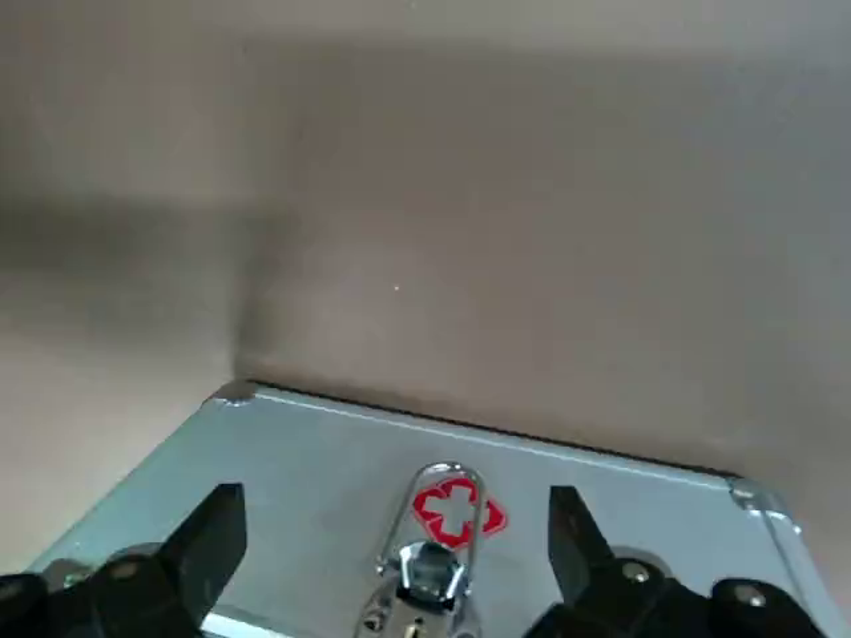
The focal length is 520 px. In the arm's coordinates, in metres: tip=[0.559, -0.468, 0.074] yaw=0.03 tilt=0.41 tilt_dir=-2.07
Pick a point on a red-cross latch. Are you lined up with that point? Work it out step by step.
Red-cross latch: pixel (450, 511)
Spot straight below the gripper: (449, 363)
Offset right in the image ≈ 0.011 m
Offset up in the image ≈ -0.026 m
Image right, in the arm's axes = (cos(yaw), sin(yaw)) = (cos(0.03), sin(0.03)) = (1.000, 0.030)
Image up, in the arm's axes = (-sin(yaw), cos(yaw)) = (-0.030, 1.000)
Move = offset right * image right + offset up * image up = 0.011 * (1.000, 0.030) + (-0.026) * (-0.030, 1.000) = (0.012, -0.026) m
New position = tip + move = (0.559, -0.468) + (0.012, -0.026) = (0.571, -0.494) m
Length of the move = sqrt(0.012^2 + (-0.026)^2) = 0.029 m
Lined up (within 0.02 m)? 0.029 >= 0.02, so no
